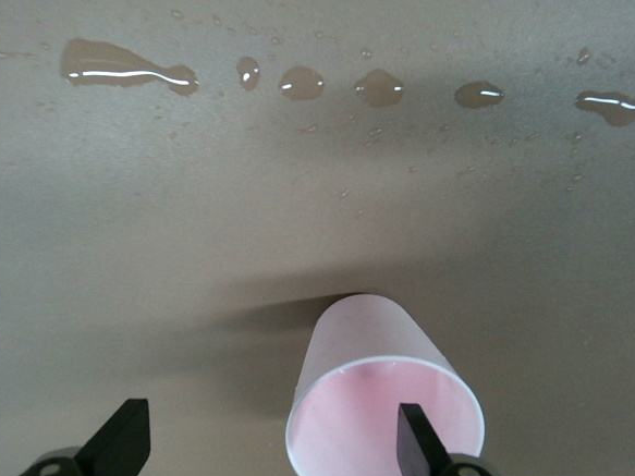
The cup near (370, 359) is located 2 inches from the end effector's fingertips.
